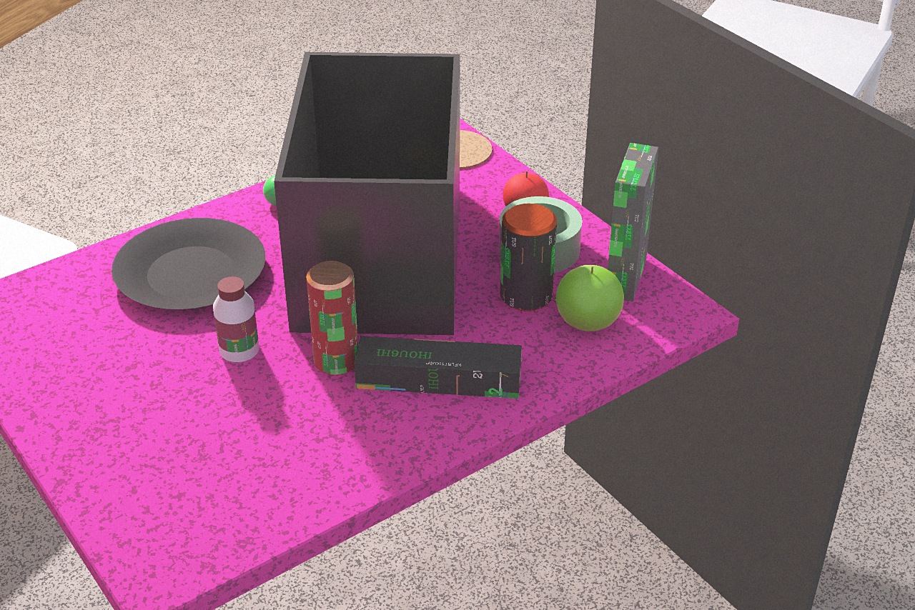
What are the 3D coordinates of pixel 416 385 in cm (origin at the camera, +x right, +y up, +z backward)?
(-4.7, -9.2, -152.9)

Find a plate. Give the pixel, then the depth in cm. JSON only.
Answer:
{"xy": [186, 262], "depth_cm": 172.3}

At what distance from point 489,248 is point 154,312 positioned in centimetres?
43.8

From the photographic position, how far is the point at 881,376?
2.919 m

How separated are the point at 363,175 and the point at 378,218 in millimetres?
325

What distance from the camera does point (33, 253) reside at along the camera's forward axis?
2495 millimetres

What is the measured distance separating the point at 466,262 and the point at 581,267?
187 mm

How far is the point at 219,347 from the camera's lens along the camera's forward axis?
1583 millimetres

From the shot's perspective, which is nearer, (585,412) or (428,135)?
(585,412)

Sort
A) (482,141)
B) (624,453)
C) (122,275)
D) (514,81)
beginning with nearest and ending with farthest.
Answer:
(122,275) < (482,141) < (624,453) < (514,81)

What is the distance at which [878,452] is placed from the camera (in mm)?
2736

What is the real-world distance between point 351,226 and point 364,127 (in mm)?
296

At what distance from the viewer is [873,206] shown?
178.5 centimetres

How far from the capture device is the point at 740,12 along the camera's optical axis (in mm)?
3269

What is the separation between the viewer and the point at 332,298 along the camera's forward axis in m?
1.482

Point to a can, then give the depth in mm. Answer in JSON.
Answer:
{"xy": [332, 316], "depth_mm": 1499}

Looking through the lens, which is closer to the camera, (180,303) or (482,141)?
(180,303)

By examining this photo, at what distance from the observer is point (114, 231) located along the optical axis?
3339 mm

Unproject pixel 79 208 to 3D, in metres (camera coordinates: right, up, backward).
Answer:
(-0.968, 0.246, -3.415)
